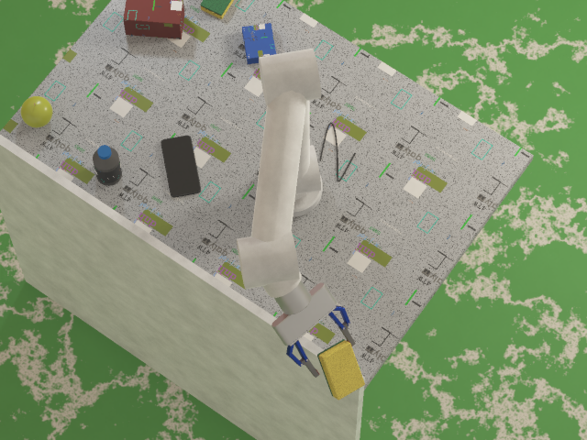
Which would the camera see as farther away: the sponge at pixel (340, 369) or pixel (20, 5)?
=> Pixel (20, 5).
Pixel (19, 101) — depth?
=> 5.62 meters.
Need depth of the box at pixel (258, 41) from the camera.
=> 4.71 meters.
